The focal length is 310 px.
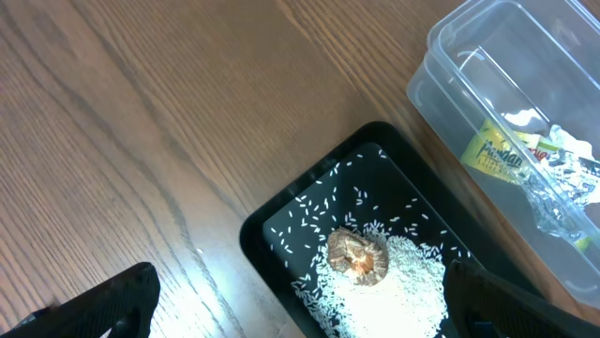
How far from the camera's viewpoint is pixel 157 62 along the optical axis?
35.4 cm

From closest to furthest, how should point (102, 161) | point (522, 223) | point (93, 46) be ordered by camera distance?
1. point (522, 223)
2. point (102, 161)
3. point (93, 46)

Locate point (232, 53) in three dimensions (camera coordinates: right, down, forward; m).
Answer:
(-0.081, -0.137, 0.357)

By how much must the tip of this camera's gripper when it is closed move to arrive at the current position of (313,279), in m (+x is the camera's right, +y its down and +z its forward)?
(0.013, 0.077, 0.212)

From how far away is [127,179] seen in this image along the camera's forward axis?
12.88 inches

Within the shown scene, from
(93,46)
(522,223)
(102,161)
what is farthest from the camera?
(93,46)

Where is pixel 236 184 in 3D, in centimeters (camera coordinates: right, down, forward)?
(-7.0, 1.6, 32.7)

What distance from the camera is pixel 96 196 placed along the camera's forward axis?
32.3cm

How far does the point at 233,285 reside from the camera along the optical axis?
1.012 ft

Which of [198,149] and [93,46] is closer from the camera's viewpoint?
[198,149]

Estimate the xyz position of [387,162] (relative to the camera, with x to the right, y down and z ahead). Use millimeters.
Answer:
(93, -7, 331)

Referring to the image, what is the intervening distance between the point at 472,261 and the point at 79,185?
426 mm

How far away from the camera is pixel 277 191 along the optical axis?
0.327m

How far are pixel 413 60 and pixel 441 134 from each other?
97 mm

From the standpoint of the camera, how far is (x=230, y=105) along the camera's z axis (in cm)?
34.4

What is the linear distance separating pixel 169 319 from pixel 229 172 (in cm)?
15.9

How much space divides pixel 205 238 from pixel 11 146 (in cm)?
24.2

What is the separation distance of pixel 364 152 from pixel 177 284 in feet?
0.780

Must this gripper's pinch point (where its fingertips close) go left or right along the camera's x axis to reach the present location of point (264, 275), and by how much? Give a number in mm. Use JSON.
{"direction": "left", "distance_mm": 35}

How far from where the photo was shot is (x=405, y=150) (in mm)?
310

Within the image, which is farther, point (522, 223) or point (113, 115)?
point (113, 115)

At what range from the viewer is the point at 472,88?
0.812 ft

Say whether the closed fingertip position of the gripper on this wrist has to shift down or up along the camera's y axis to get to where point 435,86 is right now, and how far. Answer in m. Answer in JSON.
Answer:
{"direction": "up", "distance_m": 0.111}

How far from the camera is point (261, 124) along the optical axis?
340 mm

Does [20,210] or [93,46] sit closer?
[20,210]

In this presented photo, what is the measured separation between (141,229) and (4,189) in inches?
6.19

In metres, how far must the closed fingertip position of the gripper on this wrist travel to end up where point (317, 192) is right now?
0.229
